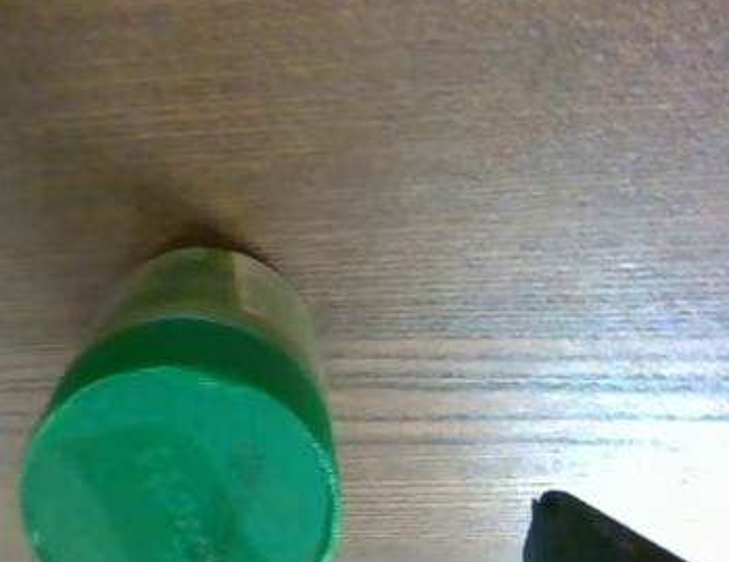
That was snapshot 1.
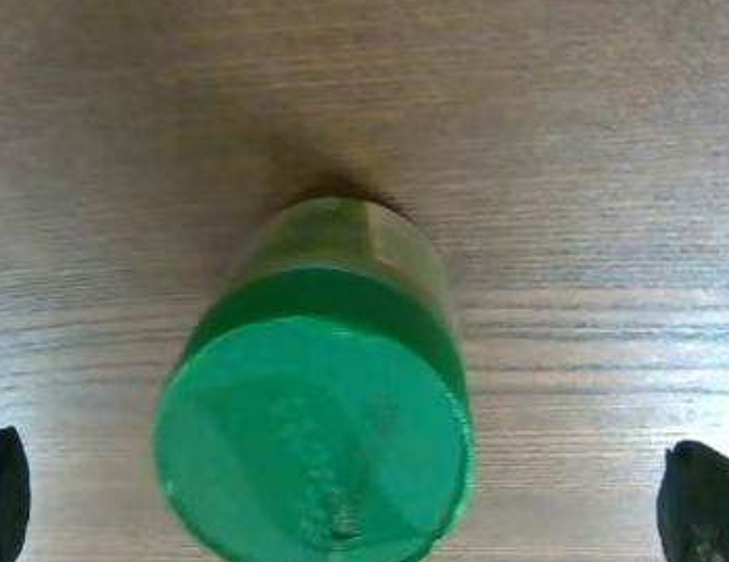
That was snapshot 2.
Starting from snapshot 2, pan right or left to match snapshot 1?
Right
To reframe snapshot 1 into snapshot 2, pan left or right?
Left
